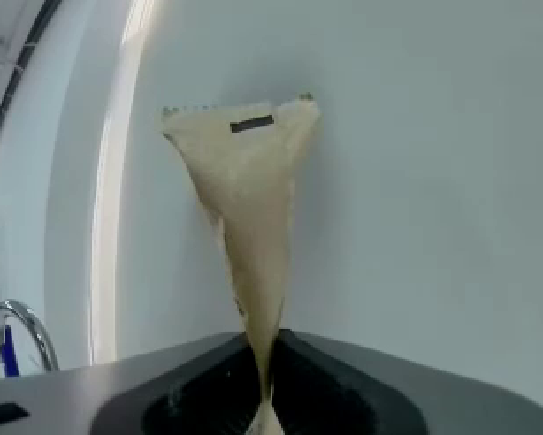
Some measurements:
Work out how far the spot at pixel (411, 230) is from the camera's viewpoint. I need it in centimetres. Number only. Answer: 27.4
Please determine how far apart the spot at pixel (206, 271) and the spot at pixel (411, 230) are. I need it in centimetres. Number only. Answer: 30.3
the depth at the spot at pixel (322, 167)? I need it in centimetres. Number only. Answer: 33.2
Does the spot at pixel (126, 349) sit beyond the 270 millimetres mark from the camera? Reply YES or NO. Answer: YES
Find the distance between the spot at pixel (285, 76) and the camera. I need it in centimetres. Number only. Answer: 36.9
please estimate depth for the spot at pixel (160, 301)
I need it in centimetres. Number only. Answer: 47.0
